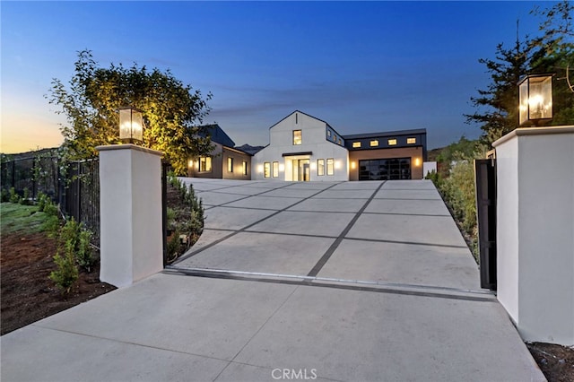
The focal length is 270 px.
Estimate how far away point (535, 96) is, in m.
2.002
